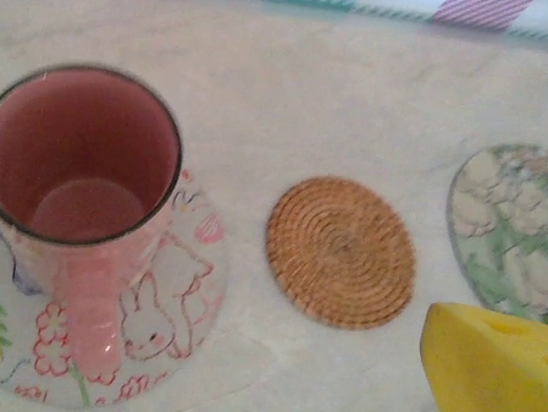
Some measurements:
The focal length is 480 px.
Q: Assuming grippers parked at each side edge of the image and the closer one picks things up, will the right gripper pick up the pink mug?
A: no
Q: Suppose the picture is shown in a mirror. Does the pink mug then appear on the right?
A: yes
